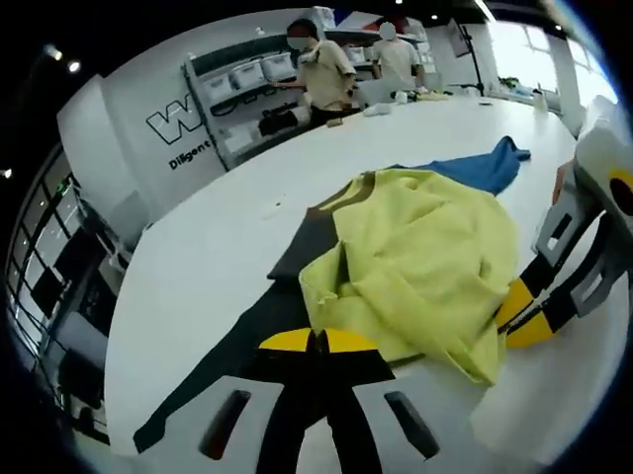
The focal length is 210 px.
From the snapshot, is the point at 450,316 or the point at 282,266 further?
the point at 282,266

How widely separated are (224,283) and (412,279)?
227mm

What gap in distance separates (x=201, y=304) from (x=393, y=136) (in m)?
0.59

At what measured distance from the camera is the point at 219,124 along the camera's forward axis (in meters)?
1.96

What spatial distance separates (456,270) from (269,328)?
167 millimetres

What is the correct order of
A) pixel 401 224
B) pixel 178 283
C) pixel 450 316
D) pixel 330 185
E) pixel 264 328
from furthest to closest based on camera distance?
1. pixel 330 185
2. pixel 178 283
3. pixel 401 224
4. pixel 264 328
5. pixel 450 316

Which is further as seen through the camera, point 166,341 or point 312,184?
point 312,184

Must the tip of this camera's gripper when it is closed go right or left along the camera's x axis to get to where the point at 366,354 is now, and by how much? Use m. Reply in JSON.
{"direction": "right", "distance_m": 0.022}

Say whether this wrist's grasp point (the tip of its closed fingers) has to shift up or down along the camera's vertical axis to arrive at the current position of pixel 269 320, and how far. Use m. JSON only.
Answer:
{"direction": "down", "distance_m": 0.029}

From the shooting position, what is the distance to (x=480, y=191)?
0.732 feet

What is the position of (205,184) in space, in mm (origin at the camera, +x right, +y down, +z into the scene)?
(-1333, -613, 2109)

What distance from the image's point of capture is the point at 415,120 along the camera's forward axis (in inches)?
24.22

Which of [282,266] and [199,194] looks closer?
[282,266]

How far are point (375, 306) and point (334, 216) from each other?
6.08 inches

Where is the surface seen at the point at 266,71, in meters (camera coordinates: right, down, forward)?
(-0.533, -1.628, 1.535)

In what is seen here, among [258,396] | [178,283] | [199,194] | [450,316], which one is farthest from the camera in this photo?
[199,194]

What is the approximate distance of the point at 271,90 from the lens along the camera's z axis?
7.013ft

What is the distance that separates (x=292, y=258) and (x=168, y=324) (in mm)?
210

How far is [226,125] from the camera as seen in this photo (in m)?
2.01

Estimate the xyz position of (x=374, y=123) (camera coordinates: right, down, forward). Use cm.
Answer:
(20.8, -44.1, 71.4)

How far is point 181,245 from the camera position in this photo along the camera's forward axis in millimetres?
406

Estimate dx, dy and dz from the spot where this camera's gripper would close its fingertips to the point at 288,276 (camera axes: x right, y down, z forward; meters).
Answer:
(-0.030, -0.011, 0.083)

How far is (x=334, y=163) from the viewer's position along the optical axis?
0.46 metres

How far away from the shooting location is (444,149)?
14.36 inches

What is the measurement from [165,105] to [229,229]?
2395 millimetres

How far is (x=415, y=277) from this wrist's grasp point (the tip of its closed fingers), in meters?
0.08

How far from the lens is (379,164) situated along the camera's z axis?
0.39 m
